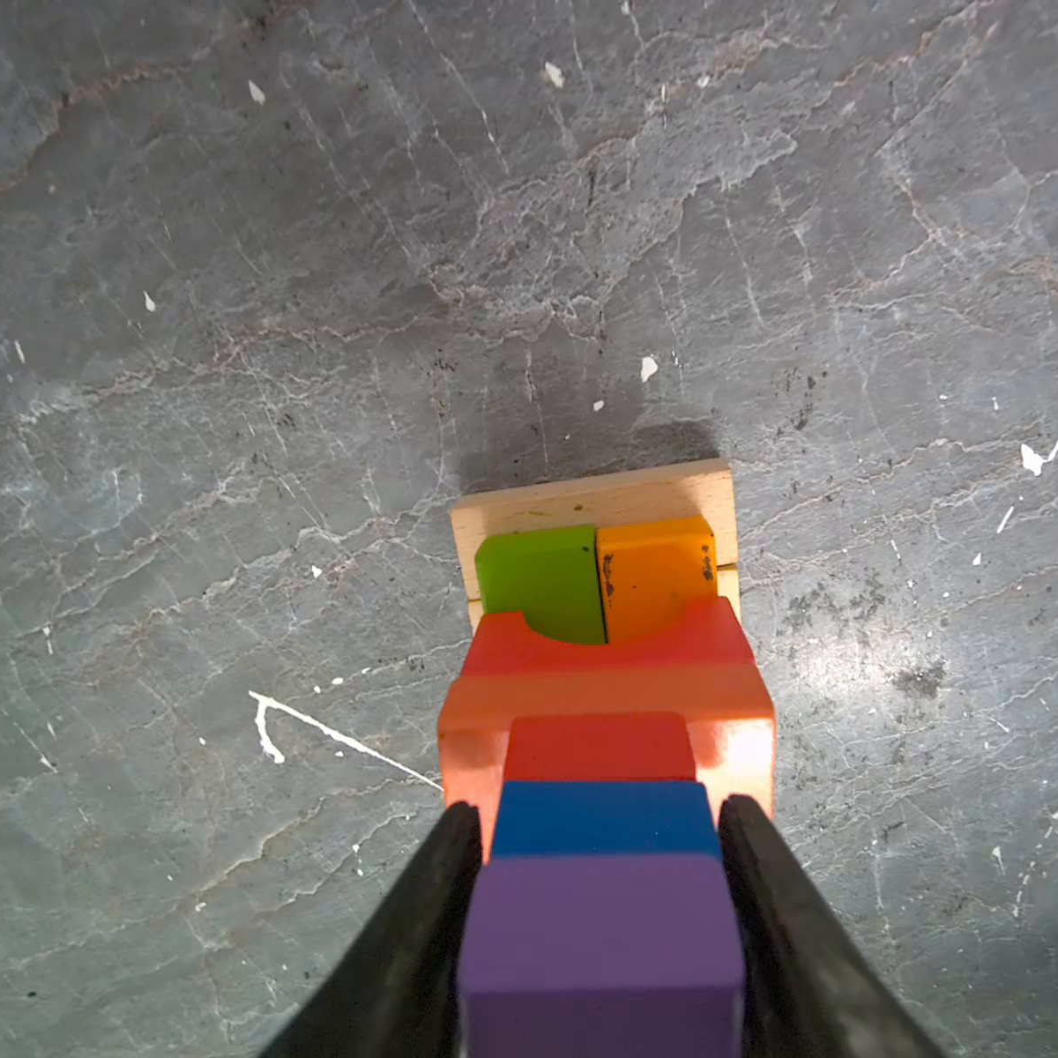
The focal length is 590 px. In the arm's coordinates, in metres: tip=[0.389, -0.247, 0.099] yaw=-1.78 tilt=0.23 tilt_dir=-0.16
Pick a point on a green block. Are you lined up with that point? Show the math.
Green block: at (540, 578)
Where the gripper would land: (596, 609)
Gap right in the image ≈ -0.014 m
Gap up in the image ≈ 0.021 m
Image right, in the arm's axes = (cos(yaw), sin(yaw)) = (cos(-1.78), sin(-1.78)) = (-0.208, -0.978)
Image up, in the arm's axes = (-sin(yaw), cos(yaw)) = (0.978, -0.208)
Move = gap right × image right + gap up × image up = -0.014 × (-0.208, -0.978) + 0.021 × (0.978, -0.208) = (0.023, 0.009) m
Target = tip + move = (0.389, -0.247) + (0.023, 0.009) = (0.412, -0.238) m
Distance to move = √(0.023² + 0.009²) = 0.025 m
Lined up (within 0.02 m)? 0.025 ≥ 0.02, so no
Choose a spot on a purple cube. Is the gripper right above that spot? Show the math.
Purple cube: at (604, 945)
Where the gripper would land: (596, 609)
Gap right in the image ≈ 0.001 m
Gap up in the image ≈ 0.015 m, after correcting for the viewing angle (in raw pixels, the point is below the landing spot)
Image right, in the arm's axes = (cos(yaw), sin(yaw)) = (cos(-1.78), sin(-1.78)) = (-0.208, -0.978)
Image up, in the arm's axes = (-sin(yaw), cos(yaw)) = (0.978, -0.208)
Move = gap right × image right + gap up × image up = 0.001 × (-0.208, -0.978) + 0.015 × (0.978, -0.208) = (0.014, -0.004) m
Target = tip + move = (0.389, -0.247) + (0.014, -0.004) = (0.403, -0.251) m
Distance to move = √(0.014² + (-0.004)²) = 0.015 m
Lined up (within 0.02 m)? 0.015 < 0.02, so yes
